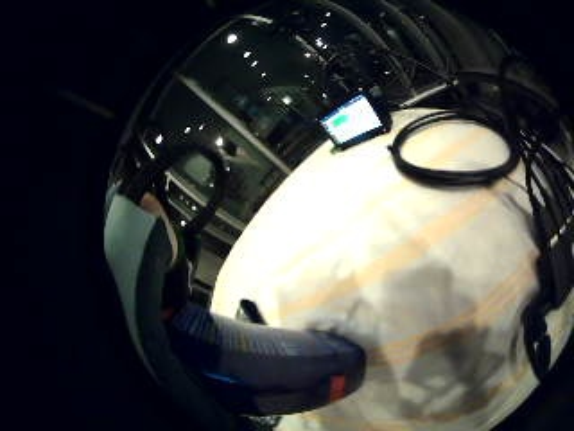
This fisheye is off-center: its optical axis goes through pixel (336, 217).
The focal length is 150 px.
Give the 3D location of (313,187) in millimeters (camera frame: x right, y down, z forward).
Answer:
(-51, -64, 311)

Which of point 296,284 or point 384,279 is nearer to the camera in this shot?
point 384,279

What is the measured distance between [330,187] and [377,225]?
136 millimetres

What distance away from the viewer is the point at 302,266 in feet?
0.607

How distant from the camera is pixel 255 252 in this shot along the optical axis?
1.074ft

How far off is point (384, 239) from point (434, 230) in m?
0.047

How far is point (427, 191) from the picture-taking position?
5.09 inches

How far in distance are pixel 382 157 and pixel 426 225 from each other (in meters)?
0.141

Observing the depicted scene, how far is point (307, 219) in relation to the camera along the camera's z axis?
24.4 cm

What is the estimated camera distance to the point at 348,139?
0.299 m

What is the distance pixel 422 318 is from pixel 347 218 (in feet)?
0.452

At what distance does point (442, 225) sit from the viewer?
0.103m

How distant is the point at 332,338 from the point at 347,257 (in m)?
0.081

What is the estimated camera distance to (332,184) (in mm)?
261

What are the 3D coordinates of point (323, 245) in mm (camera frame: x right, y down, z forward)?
(-16, 35, 182)

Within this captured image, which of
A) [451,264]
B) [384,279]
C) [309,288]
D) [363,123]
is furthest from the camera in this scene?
[363,123]

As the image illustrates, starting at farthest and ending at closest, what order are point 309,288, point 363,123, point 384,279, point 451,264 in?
1. point 363,123
2. point 309,288
3. point 384,279
4. point 451,264

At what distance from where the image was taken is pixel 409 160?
16.9 centimetres

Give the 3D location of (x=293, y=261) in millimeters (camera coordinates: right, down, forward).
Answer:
(-64, 65, 205)

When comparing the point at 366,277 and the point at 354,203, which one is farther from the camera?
the point at 354,203

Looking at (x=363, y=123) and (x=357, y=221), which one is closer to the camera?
(x=357, y=221)

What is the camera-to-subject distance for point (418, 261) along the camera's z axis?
0.332 ft

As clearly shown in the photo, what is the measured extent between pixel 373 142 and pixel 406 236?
217mm
